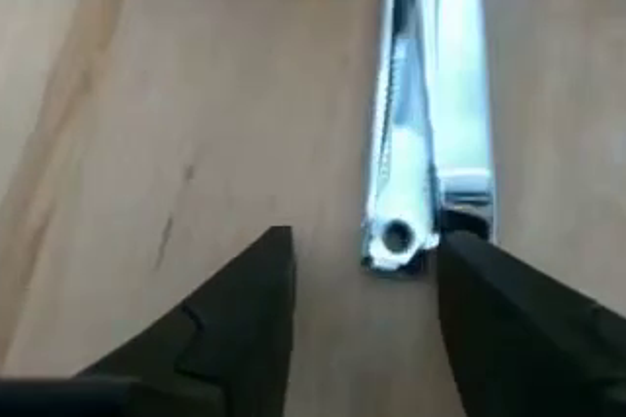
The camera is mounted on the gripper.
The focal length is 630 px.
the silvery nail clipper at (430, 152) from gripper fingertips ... 2.1 cm
